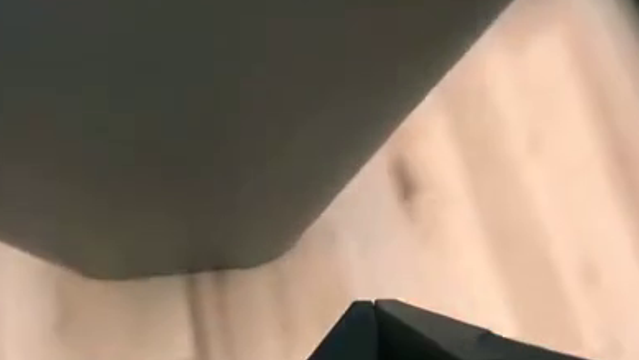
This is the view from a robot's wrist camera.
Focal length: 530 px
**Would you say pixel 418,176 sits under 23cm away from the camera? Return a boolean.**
False

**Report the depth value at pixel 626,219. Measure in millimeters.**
I'd say 340mm.

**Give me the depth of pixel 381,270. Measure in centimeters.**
Approximately 30.2cm.

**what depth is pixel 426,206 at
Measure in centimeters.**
Looks like 32.5cm.

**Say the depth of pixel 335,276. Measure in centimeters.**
Its depth is about 29.7cm.

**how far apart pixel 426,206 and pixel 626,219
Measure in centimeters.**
They're about 13.5cm apart.

